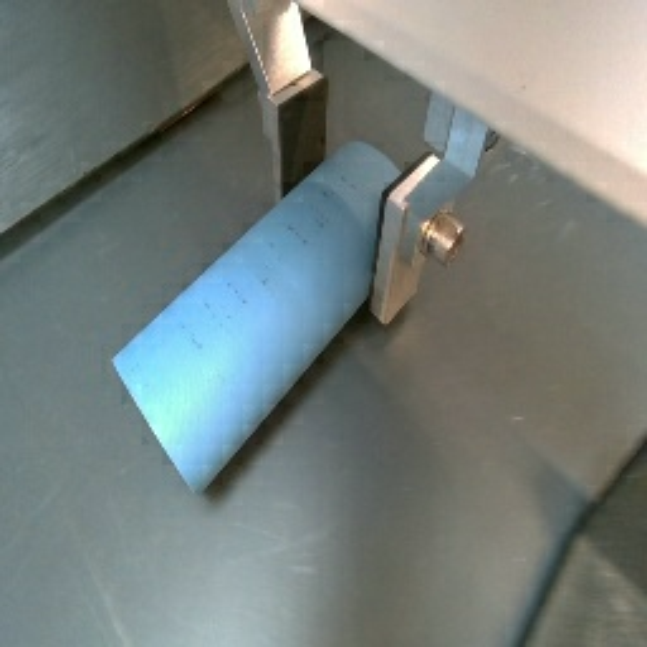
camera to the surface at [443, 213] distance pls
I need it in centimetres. 11.5 centimeters.
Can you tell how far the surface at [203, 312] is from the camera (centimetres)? 12.0 centimeters.
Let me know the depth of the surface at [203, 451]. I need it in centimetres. 11.5 centimeters.
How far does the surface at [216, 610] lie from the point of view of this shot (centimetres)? 10.8 centimeters.
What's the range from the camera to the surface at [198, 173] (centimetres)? 18.5 centimeters.
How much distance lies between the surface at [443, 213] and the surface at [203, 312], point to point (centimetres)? 7.5 centimeters.
